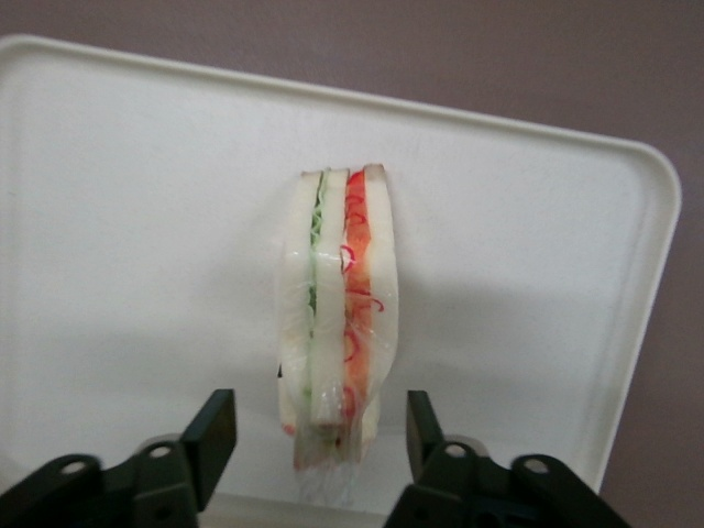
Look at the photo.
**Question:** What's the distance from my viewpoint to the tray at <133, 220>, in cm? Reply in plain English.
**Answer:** In camera coordinates, the tray at <133, 220> has a depth of 23.7 cm.

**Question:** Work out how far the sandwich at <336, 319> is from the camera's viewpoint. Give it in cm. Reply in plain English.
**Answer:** Measured from the camera, the sandwich at <336, 319> is 18.0 cm away.

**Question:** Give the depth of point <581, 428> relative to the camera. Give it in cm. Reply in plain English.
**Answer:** Measured from the camera, point <581, 428> is 26.3 cm away.

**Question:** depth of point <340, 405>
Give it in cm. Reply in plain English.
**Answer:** The depth of point <340, 405> is 17.6 cm.

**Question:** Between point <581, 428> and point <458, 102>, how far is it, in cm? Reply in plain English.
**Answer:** The straight-line distance between point <458, 102> and point <581, 428> is 21.0 cm.

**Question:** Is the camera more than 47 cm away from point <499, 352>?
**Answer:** no

